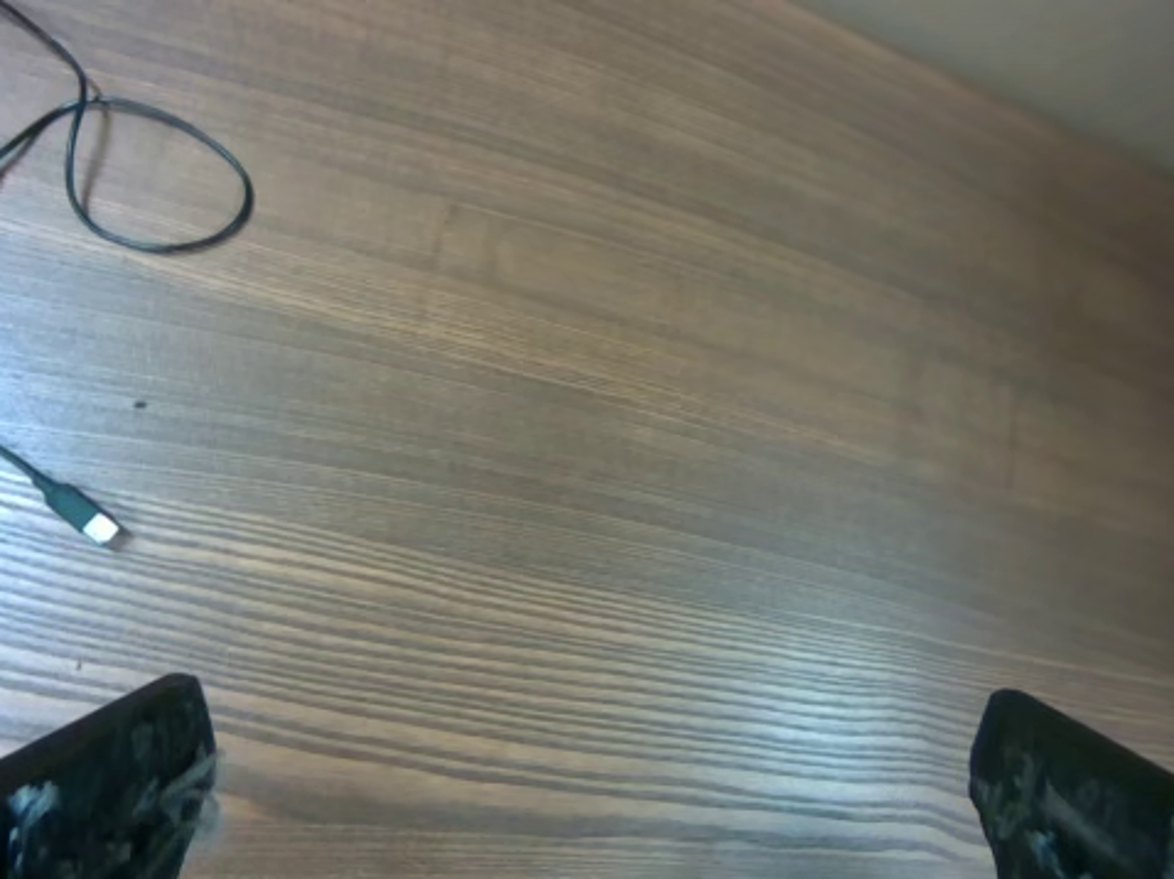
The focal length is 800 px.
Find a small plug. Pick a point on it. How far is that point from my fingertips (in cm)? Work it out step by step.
Where the fingertips would meet: pixel (596, 724), depth ≈ 9.5 cm
Small plug: pixel (69, 502), depth ≈ 39.7 cm
Forward = object depth - fingertip depth = 39.7 - 9.5 = 30.2 cm
Right of the fingertips ≈ -26.7 cm
Down from the fingertips ≈ -0.4 cm
Total distance = √(forward² + right² + down²) = √(30.2² + (-26.7)² + (-0.4)²) = 40.3 cm
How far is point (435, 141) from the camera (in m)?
0.519
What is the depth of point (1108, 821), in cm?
7.2
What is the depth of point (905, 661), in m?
0.562
